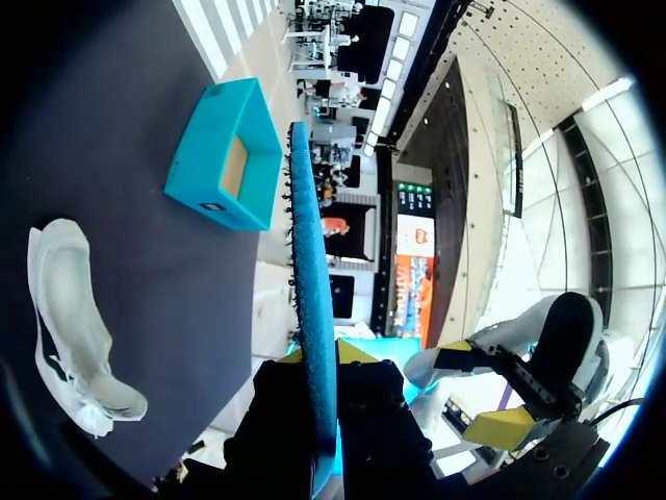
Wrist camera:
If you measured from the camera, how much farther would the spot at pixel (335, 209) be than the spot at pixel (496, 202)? Roughly 361cm
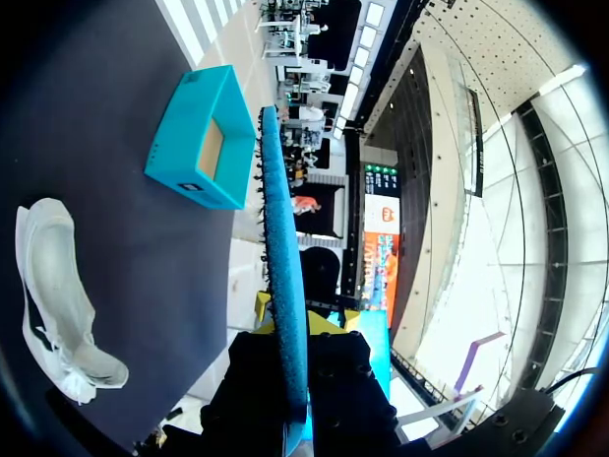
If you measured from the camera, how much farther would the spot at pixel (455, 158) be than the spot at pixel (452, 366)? Roughly 140cm
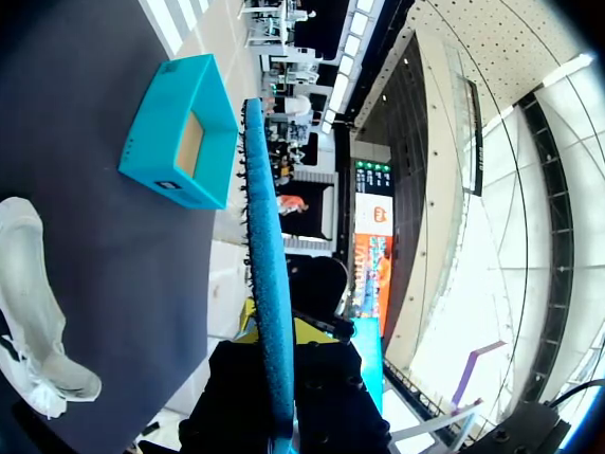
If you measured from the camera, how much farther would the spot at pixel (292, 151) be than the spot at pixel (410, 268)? Roughly 164cm
